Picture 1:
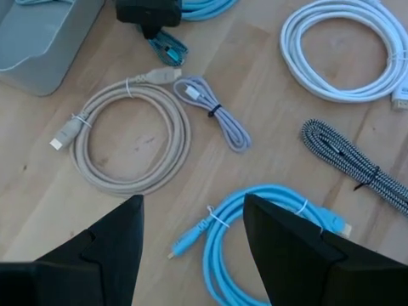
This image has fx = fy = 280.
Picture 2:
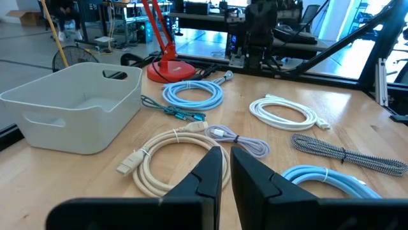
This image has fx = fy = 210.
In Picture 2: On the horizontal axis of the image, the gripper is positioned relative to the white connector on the right.
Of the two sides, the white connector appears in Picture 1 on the right.
